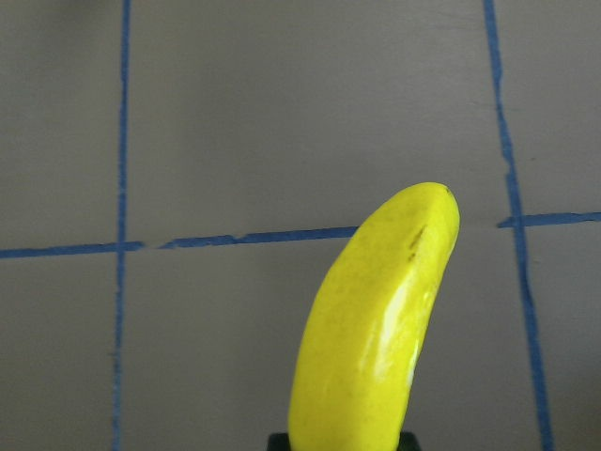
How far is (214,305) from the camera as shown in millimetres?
433

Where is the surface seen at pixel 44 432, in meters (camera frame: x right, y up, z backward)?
(-0.264, -0.214, -0.443)

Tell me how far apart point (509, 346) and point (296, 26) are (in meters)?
0.382

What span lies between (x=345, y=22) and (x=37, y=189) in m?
0.391

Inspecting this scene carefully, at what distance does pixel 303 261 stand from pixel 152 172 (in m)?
0.194

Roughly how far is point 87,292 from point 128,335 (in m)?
0.067

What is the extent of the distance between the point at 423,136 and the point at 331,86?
10.8 centimetres

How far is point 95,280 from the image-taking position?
462mm

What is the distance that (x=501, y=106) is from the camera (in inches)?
16.37

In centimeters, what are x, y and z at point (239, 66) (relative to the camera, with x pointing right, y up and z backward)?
(-6.7, 17.2, -47.5)

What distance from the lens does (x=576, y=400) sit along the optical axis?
1.188 feet

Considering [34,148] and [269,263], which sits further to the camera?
[34,148]

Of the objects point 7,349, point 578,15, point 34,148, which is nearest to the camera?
point 578,15

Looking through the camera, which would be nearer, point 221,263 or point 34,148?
point 221,263

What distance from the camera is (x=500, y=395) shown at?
14.71 inches

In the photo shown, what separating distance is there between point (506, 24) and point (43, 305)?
22.09 inches

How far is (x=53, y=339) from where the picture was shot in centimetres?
45.9

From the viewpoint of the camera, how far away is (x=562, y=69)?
41.2 cm

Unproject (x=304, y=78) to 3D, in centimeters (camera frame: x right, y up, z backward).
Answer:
(0.3, 15.4, -45.8)

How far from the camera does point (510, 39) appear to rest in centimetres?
42.6

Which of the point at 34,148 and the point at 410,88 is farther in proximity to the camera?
the point at 34,148

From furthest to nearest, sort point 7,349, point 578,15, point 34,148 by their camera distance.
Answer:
point 34,148 > point 7,349 > point 578,15

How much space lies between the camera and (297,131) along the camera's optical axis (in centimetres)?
45.0
